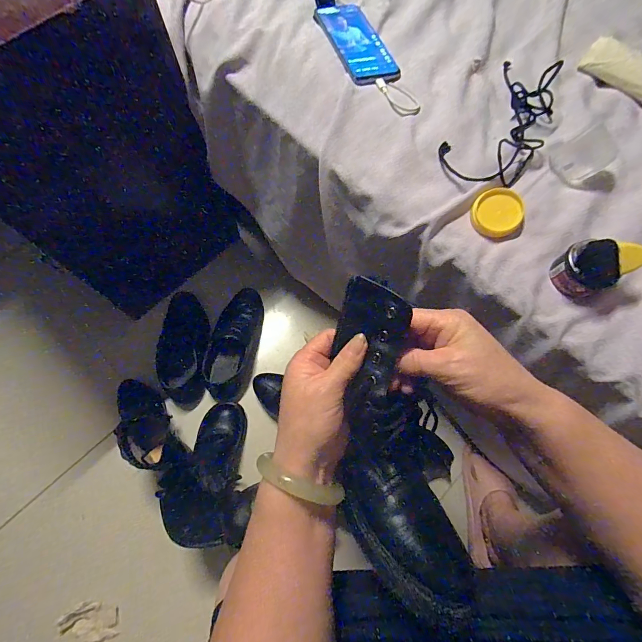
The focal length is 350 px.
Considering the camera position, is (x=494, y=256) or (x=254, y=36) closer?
(x=494, y=256)

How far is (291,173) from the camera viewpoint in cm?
54.1

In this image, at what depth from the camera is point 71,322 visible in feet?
2.578

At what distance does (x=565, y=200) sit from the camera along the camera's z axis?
422 millimetres

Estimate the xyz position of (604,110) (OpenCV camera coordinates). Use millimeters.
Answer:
(365, -271, 465)

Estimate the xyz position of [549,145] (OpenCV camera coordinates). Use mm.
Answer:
(282, -217, 445)

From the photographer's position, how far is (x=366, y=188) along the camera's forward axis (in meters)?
0.459

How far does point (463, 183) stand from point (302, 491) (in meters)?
0.390

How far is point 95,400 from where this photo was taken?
0.828 m

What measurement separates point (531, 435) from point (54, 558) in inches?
35.29

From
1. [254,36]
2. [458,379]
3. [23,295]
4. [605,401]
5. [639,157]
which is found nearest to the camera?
[458,379]

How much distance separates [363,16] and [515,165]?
0.332 metres

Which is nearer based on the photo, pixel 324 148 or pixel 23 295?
pixel 324 148

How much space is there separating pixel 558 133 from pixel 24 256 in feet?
3.071

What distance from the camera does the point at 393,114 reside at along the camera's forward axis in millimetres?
463

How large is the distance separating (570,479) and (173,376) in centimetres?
73.1

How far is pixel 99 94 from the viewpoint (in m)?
0.664

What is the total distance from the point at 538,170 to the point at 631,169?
0.109 m

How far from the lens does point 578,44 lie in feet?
1.729

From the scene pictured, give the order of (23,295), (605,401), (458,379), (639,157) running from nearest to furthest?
1. (458,379)
2. (605,401)
3. (639,157)
4. (23,295)

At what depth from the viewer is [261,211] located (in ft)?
2.283

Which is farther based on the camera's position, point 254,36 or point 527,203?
point 254,36

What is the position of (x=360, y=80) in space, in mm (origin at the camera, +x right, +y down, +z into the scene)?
(53, -327, 482)
